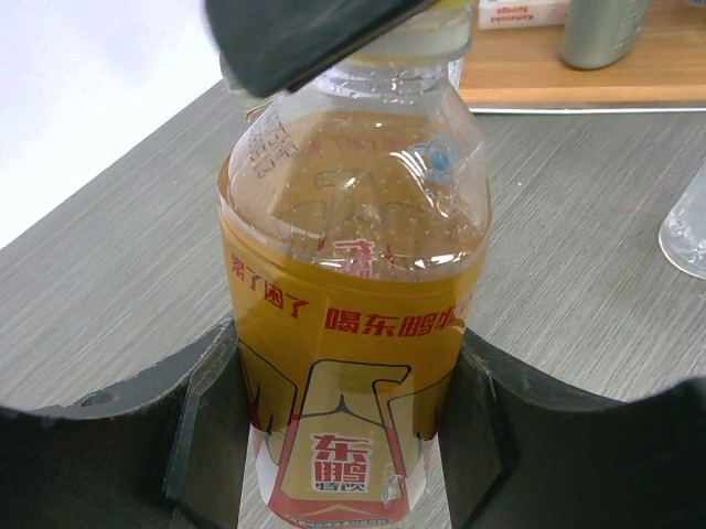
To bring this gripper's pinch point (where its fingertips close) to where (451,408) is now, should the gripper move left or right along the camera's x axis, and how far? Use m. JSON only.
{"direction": "right", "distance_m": 0.028}

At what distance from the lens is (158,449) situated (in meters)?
0.065

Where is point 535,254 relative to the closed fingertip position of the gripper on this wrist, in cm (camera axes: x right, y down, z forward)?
(14.8, -2.8, 19.4)

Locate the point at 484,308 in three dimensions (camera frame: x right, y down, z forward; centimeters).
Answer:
(9.9, 3.1, 32.8)

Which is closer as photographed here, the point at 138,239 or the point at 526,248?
the point at 526,248

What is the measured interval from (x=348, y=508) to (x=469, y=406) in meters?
0.064

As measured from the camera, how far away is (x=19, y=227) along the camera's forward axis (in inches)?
19.56

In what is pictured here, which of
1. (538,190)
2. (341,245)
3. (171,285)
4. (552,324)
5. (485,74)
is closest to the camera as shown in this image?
(341,245)

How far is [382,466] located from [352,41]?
10.3 cm

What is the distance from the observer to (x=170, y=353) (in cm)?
36.8

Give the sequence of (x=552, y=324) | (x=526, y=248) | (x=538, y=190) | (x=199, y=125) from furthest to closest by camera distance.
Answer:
1. (x=199, y=125)
2. (x=538, y=190)
3. (x=526, y=248)
4. (x=552, y=324)

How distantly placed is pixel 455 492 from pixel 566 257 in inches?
10.91

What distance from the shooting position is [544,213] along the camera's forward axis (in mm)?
360

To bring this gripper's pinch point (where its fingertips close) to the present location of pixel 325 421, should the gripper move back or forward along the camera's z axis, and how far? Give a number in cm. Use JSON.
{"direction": "back", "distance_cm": 4.8}

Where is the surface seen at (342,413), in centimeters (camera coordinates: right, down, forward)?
(-0.3, 3.4, 9.9)

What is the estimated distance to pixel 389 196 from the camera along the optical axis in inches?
2.94

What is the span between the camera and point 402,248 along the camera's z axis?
7.4 cm

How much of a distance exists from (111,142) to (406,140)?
1.883 feet

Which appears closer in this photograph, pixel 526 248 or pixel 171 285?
pixel 526 248

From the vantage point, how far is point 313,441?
0.107 m

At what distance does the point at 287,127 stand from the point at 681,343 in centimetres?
31.9

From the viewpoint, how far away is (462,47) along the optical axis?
0.232 feet

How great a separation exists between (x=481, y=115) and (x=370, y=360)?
406 millimetres

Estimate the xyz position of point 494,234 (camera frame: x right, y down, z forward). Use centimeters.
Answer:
(11.7, -2.7, 35.9)

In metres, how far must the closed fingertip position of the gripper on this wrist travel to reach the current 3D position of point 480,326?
0.200

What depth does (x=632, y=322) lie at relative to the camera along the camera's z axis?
30.0 cm

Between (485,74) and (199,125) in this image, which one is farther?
(199,125)
